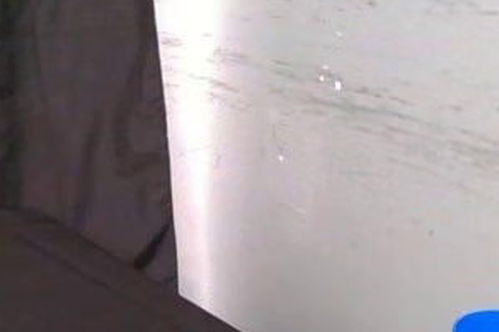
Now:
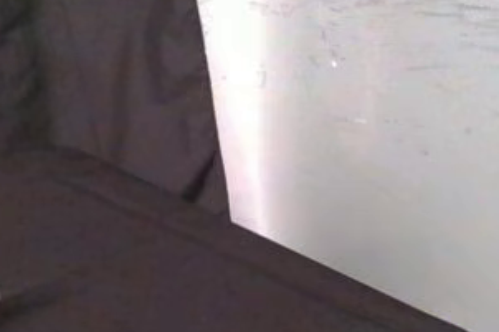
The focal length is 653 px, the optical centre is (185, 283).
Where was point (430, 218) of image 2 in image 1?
[355, 301]
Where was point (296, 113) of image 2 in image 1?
[244, 195]
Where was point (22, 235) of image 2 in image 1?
out of view
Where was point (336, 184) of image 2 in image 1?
[275, 261]
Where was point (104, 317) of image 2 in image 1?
out of view
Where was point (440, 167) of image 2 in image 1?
[365, 258]
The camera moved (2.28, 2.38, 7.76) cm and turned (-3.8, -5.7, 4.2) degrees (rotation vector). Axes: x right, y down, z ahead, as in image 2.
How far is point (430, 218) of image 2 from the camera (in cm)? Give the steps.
Same point in image 1: (355, 301)
Lens distortion: small
With the camera's turn undone = (355, 301) rotated by (3.8, 5.7, -4.2) degrees = (426, 242)
Disparity in y = 242 - 218 = 24 px
Pixels from centre = 242 - 283 = -41 px
Depth = (focal length * move down - pixels from centre * move ahead) / disparity = (653 * 2.38 - (-41) * 7.76) / 24 = (1554.14 - (-318.16)) / 24 = 1872.3 / 24 = 78.0 cm
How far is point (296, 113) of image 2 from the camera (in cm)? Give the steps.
Same point in image 1: (244, 195)
Lens distortion: small
With the camera's turn undone = (244, 195) rotated by (3.8, 5.7, -4.2) degrees = (303, 142)
Disparity in y = 142 - 113 = 29 px
Pixels from centre = 142 - 283 = -141 px
Depth = (focal length * move down - pixels from centre * move ahead) / disparity = (653 * 2.38 - (-141) * 7.76) / 29 = (1554.14 - (-1094.16)) / 29 = 2648.3 / 29 = 91.3 cm
